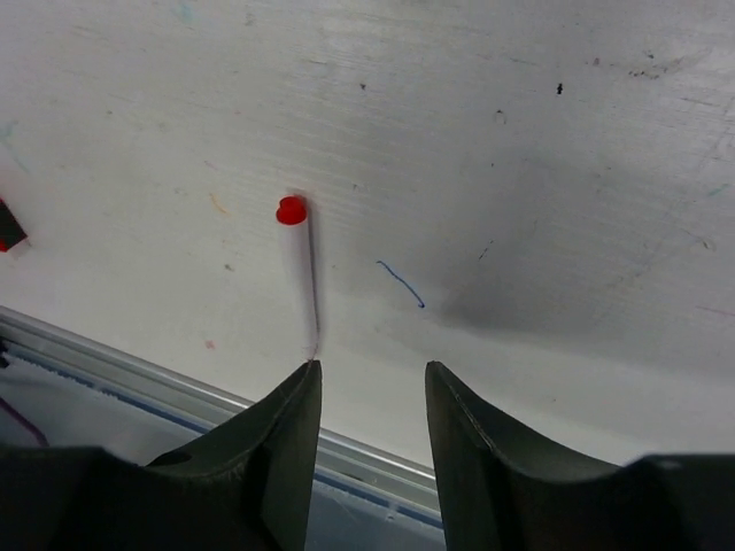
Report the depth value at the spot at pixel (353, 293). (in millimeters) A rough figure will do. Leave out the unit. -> 168
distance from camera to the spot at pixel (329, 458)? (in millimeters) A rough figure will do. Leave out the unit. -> 280
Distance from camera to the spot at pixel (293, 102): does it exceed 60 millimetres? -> Yes
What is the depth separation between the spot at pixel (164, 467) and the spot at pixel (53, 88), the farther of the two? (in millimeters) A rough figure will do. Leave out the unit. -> 75
